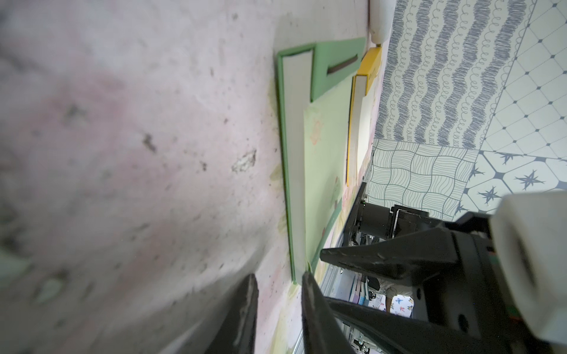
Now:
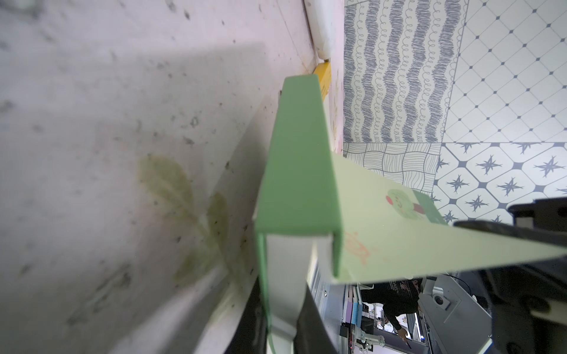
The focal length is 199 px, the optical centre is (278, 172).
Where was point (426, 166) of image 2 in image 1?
[459, 173]
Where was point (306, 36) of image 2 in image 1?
[365, 19]
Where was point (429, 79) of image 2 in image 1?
[476, 82]
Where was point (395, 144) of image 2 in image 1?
[428, 146]
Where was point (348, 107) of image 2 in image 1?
[384, 102]
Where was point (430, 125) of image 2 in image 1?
[470, 130]
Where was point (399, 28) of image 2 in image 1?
[452, 24]
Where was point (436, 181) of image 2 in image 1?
[466, 190]
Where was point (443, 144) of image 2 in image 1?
[481, 152]
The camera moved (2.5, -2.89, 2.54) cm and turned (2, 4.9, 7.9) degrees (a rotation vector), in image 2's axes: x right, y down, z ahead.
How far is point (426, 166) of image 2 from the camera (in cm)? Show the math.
In image 1: (459, 173)
Lens distortion: small
Without the rotation = (459, 173) rotated by (-2, -4.9, -7.9) degrees = (429, 158)
Shift in y = 158 − 166 = -8 px, too small to triangulate
Depth by eye ≈ 60.1 cm
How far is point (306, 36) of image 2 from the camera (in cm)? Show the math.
In image 1: (365, 19)
Lens distortion: small, but non-square pixels can throw off triangulation
Depth by eye ≈ 20.2 cm
